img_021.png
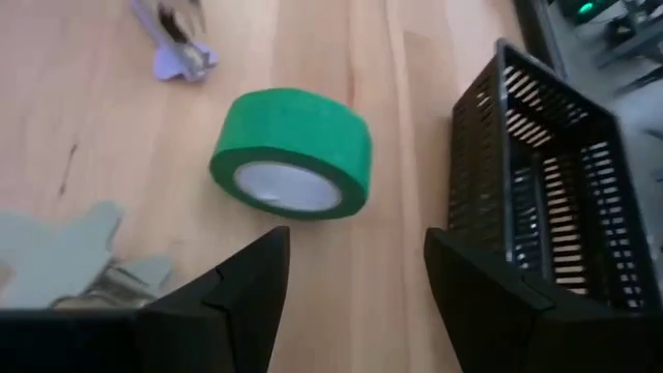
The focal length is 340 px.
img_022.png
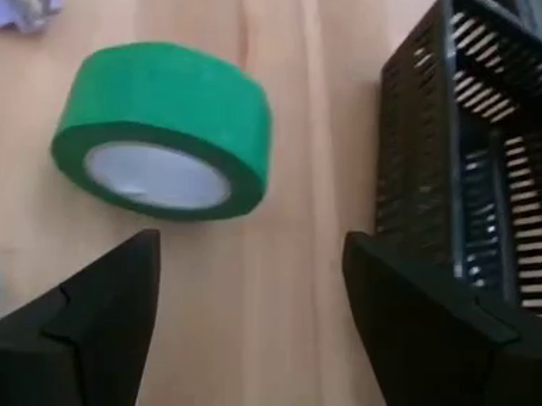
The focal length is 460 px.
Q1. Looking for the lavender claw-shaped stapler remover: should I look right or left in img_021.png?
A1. left

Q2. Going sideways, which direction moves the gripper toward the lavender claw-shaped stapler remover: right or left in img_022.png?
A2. left

